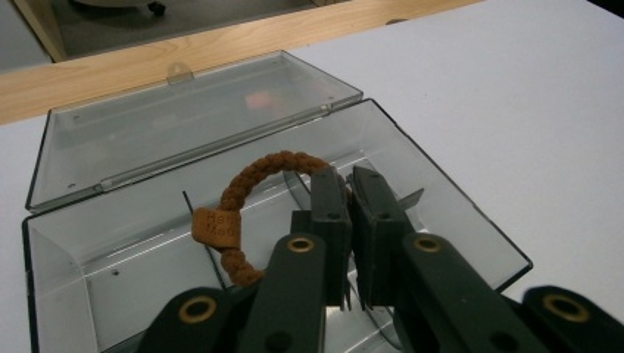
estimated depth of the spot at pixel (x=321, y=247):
7 centimeters
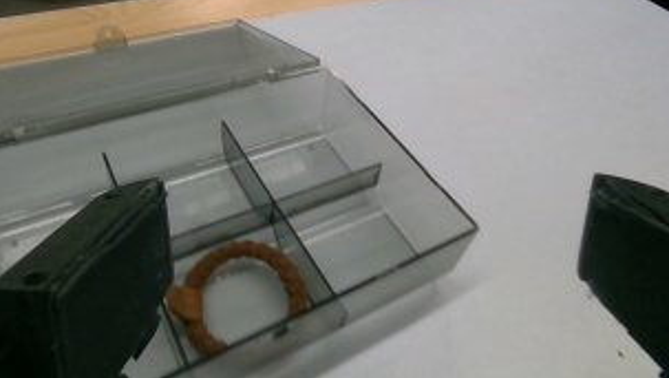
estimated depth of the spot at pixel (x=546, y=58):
38 centimeters
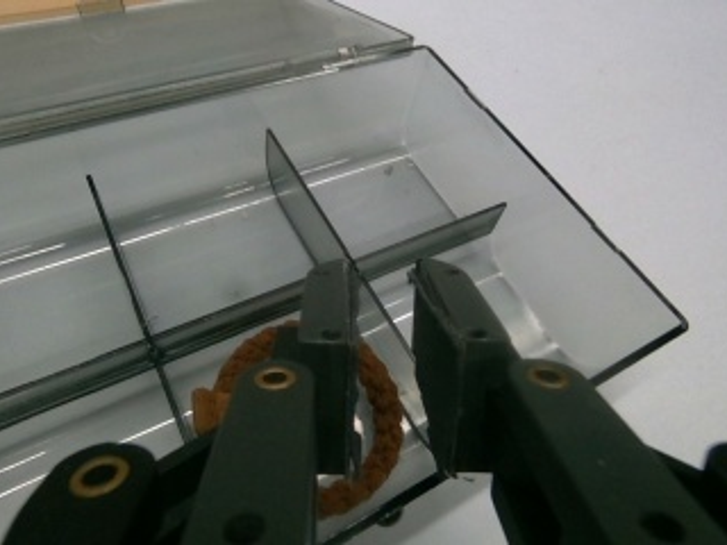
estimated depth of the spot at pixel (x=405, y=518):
13 centimeters
